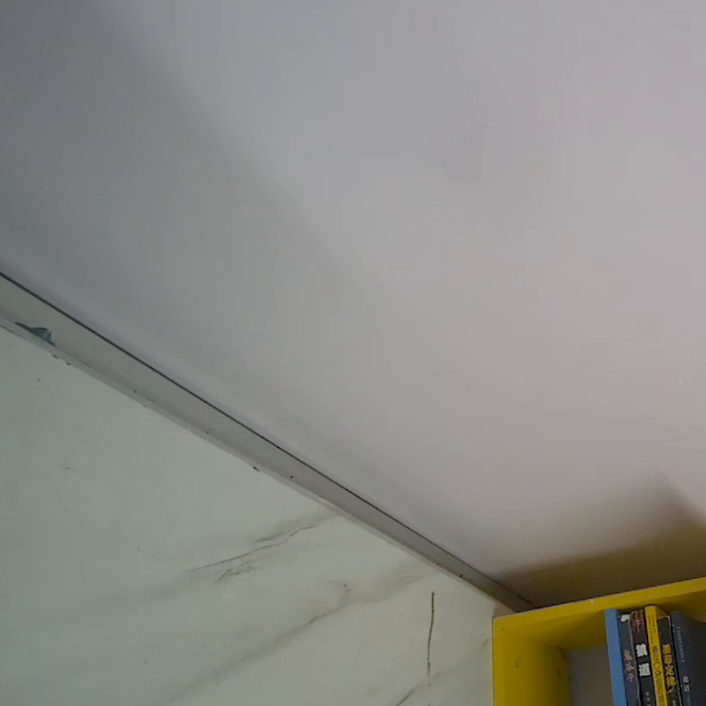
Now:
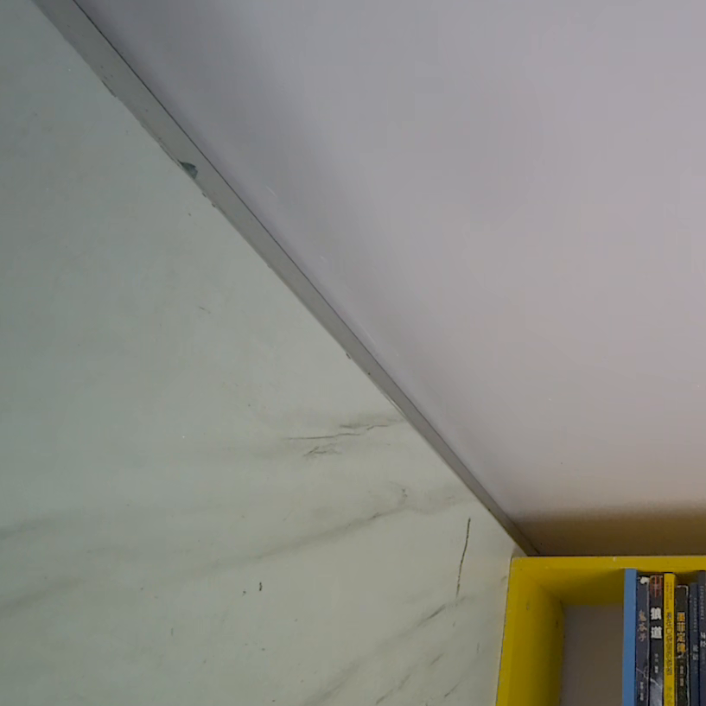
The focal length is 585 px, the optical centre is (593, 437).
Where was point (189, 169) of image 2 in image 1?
[39, 333]
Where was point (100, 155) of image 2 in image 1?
out of view
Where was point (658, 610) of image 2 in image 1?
[643, 646]
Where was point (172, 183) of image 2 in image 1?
[15, 354]
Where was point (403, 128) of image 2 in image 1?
[241, 249]
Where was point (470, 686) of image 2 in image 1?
out of view
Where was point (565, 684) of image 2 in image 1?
out of view
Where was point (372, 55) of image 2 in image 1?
[186, 191]
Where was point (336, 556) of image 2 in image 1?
[269, 673]
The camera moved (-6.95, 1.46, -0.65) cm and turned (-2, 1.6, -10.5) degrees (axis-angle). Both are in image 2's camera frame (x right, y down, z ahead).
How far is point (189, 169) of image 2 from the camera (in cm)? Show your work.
In image 1: (39, 333)
Lens distortion: small, but non-square pixels can throw off triangulation
Depth by eye: about 28.3 cm
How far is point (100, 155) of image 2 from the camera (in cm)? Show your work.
In image 1: out of view, so can't triangulate
Depth by eye: about 23.4 cm
